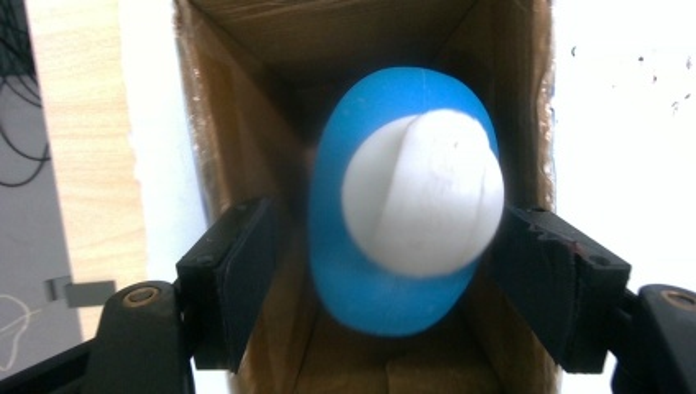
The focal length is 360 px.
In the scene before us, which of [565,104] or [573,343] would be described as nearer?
[573,343]

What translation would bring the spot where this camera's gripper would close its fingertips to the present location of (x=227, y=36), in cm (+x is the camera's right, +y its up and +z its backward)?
(-5.1, 6.3, -0.9)

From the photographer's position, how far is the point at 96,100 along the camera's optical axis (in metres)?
0.29

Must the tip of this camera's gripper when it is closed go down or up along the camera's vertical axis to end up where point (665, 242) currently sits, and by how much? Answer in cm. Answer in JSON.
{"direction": "down", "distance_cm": 2.5}

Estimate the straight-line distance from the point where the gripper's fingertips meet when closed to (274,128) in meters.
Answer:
0.09

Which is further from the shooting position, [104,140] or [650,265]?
[104,140]

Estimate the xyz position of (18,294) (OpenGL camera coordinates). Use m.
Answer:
(-0.968, -0.285, -1.040)

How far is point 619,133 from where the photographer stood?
0.828 feet

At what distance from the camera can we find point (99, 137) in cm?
29.0

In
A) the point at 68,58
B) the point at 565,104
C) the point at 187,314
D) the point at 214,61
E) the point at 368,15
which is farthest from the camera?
the point at 68,58

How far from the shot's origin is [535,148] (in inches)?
3.92

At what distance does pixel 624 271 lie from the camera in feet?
0.20

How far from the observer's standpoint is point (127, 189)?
293 mm

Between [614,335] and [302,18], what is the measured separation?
0.12m

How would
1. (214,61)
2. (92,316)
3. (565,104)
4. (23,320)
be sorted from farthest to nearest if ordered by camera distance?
(23,320), (92,316), (565,104), (214,61)

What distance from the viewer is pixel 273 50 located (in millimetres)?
151

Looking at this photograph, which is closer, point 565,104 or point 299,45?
point 299,45

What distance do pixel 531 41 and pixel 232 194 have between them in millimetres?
92

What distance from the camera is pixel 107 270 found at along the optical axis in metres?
0.30

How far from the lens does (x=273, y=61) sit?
16.7cm

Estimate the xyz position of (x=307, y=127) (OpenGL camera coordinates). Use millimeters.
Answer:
(-29, 51, -256)

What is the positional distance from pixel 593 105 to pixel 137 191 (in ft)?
1.17

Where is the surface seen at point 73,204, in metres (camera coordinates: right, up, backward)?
(-0.234, -0.006, -0.299)

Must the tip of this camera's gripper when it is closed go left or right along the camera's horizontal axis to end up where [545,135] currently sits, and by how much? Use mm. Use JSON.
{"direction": "right", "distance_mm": 45}

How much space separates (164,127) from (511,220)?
0.888 ft

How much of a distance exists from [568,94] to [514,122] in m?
0.18
